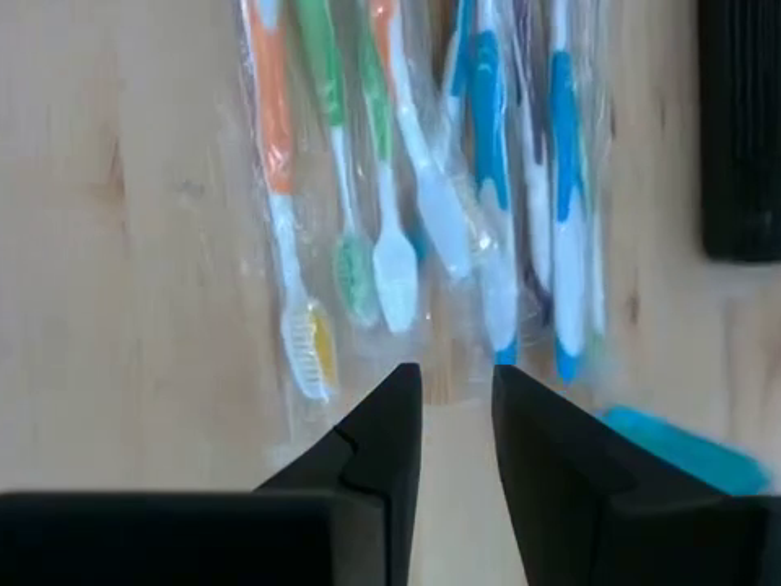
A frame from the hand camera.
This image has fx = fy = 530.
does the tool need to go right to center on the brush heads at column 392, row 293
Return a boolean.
false
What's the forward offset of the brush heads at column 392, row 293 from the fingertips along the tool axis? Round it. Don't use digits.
seven centimetres
